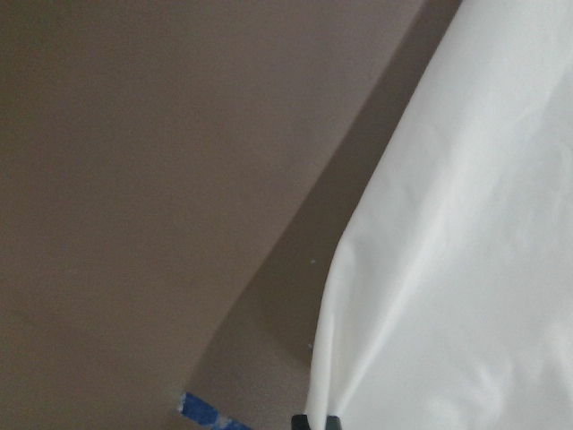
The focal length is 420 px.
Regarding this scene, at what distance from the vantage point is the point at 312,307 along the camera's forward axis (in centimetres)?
19.4

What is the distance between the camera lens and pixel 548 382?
20.8 centimetres

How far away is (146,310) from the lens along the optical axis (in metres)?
0.18

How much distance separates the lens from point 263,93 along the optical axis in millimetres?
184

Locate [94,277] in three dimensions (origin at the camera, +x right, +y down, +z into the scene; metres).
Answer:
(-0.083, 0.026, 0.179)

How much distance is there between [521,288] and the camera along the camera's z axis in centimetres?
20.5

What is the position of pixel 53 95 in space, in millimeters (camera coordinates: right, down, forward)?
(-97, -51, 172)

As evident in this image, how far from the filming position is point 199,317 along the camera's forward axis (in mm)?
187

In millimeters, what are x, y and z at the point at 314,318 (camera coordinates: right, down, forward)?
(13, 47, 195)

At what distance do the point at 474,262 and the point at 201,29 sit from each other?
16.5cm

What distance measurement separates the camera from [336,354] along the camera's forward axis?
17.4 cm

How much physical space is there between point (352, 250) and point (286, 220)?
0.106ft

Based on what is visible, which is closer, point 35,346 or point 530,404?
point 35,346

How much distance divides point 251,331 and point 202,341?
0.02 metres

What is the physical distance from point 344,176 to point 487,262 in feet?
0.27

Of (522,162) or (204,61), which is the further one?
(522,162)

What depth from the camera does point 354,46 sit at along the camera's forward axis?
188 millimetres

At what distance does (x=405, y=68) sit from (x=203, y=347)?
0.16 metres

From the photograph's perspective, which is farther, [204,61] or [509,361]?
[509,361]

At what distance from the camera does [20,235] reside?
174mm

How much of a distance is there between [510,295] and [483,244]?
0.03 metres
